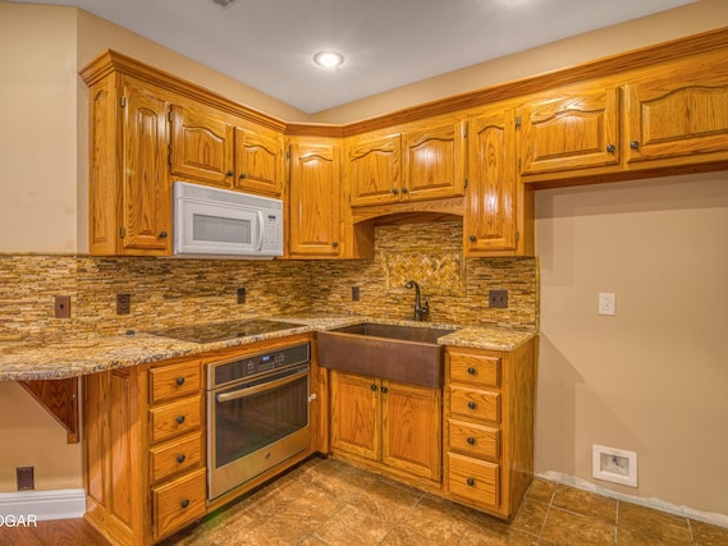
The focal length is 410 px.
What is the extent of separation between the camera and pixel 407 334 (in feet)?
9.27

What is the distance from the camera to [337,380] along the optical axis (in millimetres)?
2589

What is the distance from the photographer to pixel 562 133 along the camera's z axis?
216 cm

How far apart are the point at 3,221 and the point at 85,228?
1.13ft

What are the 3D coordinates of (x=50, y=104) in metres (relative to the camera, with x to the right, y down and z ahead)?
(-1.58, -0.85, 2.03)

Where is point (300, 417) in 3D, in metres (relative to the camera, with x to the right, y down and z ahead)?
(-0.40, 0.89, 2.53)

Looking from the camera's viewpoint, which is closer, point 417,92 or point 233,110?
point 233,110

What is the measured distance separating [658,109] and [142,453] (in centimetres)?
276

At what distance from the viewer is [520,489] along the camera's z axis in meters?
2.23

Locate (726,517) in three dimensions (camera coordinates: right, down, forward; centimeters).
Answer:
(174, 118, 205)

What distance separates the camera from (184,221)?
2168mm

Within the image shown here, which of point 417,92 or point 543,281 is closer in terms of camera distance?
point 543,281

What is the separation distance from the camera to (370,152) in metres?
2.81

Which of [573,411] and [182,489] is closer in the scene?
[182,489]

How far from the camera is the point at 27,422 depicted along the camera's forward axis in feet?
6.55

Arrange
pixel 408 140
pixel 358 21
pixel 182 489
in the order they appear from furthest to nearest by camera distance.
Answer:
pixel 408 140 → pixel 358 21 → pixel 182 489

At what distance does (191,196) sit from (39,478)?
5.28 feet

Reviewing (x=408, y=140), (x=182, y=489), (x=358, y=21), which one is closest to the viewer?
(x=182, y=489)

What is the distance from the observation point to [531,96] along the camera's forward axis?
88.6 inches

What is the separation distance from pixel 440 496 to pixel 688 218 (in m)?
1.93

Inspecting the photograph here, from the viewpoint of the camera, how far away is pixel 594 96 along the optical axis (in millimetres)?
2085

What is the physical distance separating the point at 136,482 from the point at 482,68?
116 inches

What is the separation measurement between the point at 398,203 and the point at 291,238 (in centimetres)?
78
